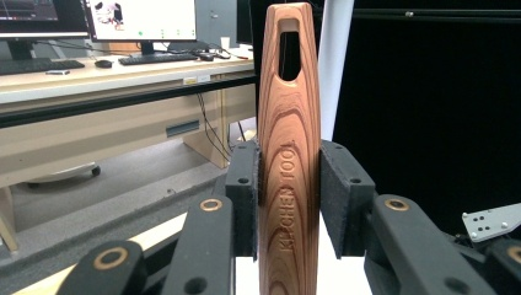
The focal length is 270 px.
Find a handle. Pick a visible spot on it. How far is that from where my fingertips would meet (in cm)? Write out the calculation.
Where the fingertips would meet: at (283, 165), depth ≈ 11.4 cm
Handle: at (289, 111), depth ≈ 9.2 cm
Ahead = object depth - fingertip depth = 9.2 - 11.4 = -2.2 cm
Right of the fingertips ≈ 0.0 cm
Down from the fingertips ≈ -2.0 cm
Distance = √(ahead² + right² + down²) = √((-2.2)² + 0.0² + (-2.0)²) = 3.0 cm
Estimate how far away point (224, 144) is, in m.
1.940
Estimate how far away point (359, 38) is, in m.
1.179
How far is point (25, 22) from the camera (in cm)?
133.3
